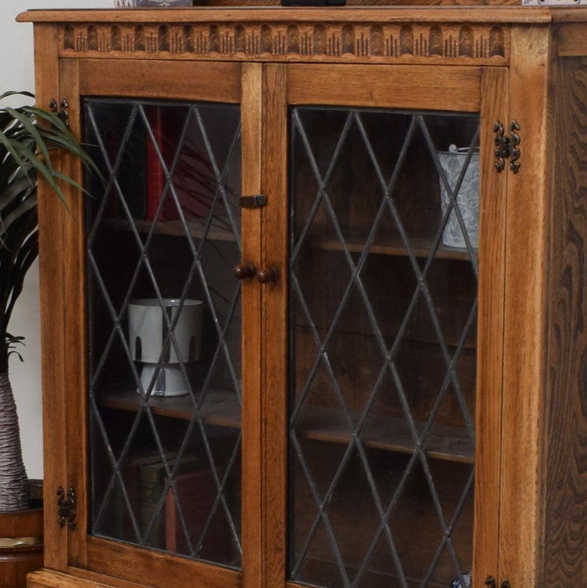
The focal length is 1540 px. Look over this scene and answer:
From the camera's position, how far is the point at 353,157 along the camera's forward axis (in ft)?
8.95

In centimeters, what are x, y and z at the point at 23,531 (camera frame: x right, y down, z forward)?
(-59, 52, 337)

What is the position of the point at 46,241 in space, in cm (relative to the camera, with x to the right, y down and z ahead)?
(-52, -11, 323)

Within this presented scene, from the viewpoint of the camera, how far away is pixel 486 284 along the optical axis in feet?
8.45

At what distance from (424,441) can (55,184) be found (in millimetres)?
927

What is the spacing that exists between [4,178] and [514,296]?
1.26 metres

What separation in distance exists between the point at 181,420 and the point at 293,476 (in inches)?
11.5

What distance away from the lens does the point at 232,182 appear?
291 cm

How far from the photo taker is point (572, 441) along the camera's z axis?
264 cm

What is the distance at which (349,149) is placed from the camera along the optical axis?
2.73 m

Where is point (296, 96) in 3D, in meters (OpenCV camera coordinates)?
(0.01, -0.35, 2.79)

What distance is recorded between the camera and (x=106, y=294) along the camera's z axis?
315cm

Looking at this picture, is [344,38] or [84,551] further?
[84,551]

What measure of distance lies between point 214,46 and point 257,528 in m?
0.92

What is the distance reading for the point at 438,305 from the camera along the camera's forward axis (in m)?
2.65

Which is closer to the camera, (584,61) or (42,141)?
(584,61)

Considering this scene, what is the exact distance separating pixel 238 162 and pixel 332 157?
223mm

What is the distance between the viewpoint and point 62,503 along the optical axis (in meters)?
3.26

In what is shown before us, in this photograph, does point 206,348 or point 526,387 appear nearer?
point 526,387

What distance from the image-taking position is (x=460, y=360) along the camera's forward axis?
2639 mm

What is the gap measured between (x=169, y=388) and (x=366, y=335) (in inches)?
20.1
